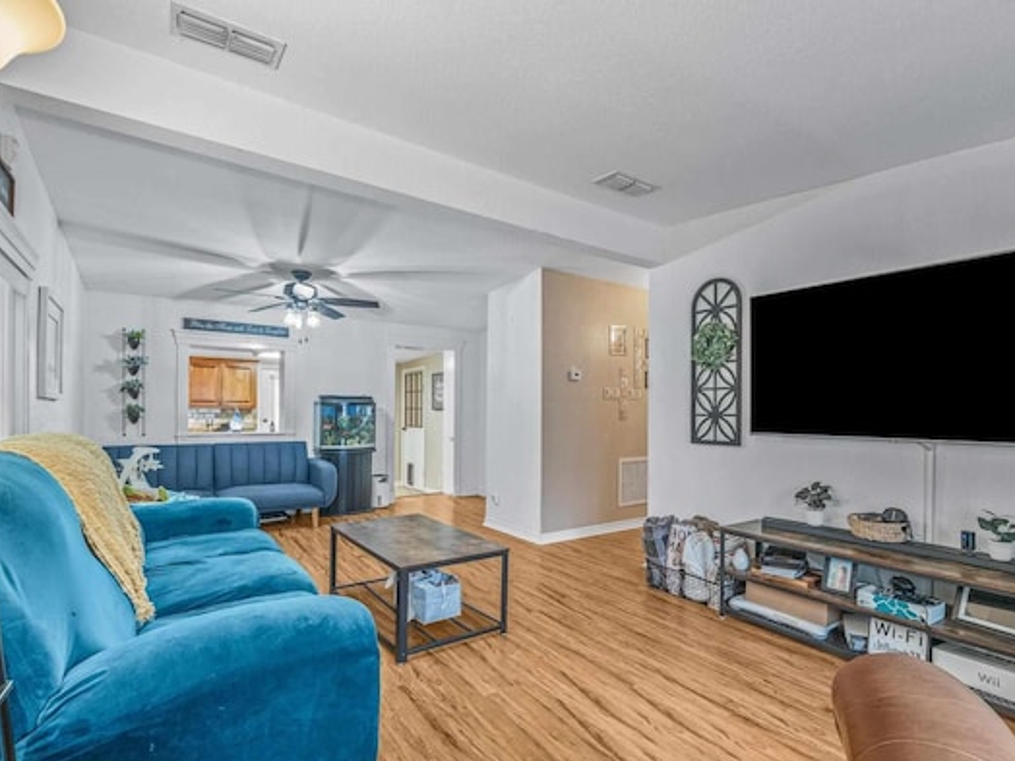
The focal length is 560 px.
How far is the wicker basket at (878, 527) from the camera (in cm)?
271.9
